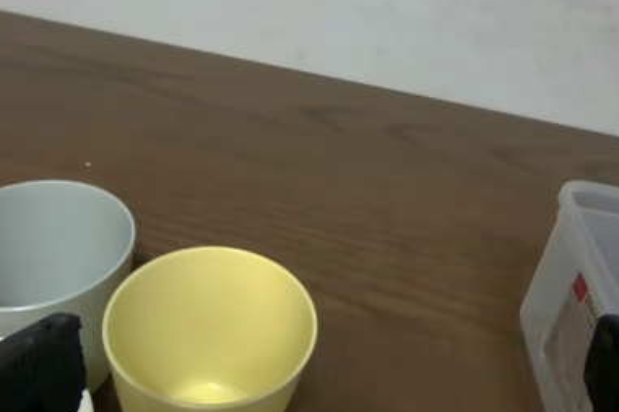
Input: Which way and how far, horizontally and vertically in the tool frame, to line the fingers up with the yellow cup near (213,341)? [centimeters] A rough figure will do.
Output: Left by 5 centimetres / down by 11 centimetres.
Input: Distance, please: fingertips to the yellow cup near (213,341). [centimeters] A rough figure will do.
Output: Roughly 17 centimetres.
